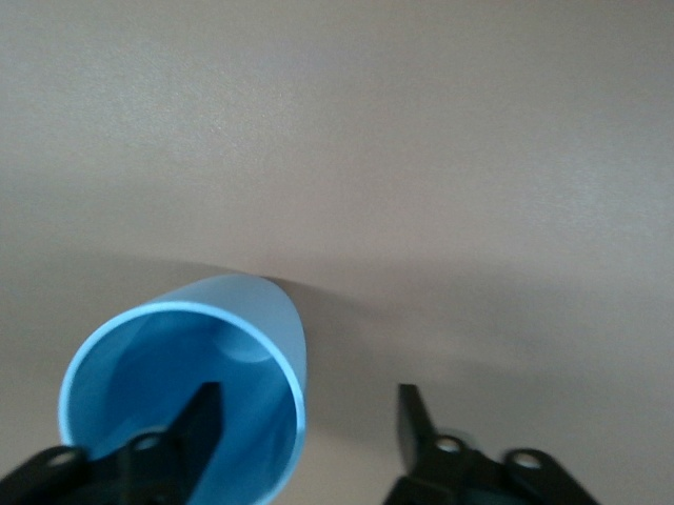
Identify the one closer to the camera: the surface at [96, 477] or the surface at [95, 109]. surface at [96, 477]
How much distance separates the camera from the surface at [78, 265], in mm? 224
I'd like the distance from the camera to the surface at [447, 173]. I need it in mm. 221
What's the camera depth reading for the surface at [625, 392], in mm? 241
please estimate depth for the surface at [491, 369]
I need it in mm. 237
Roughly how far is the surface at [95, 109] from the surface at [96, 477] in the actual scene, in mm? 184
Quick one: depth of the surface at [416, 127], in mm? 217
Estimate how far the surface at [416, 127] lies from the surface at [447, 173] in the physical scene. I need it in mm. 29
